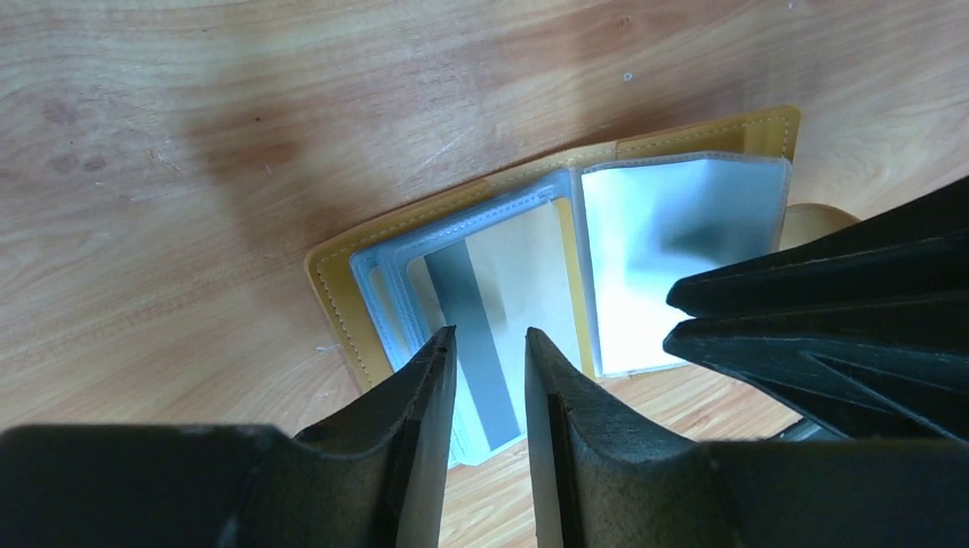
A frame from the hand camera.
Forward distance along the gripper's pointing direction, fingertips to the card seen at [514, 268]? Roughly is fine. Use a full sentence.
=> The remaining forward travel before the fingers are even with the card seen at [514, 268] is 2 cm.
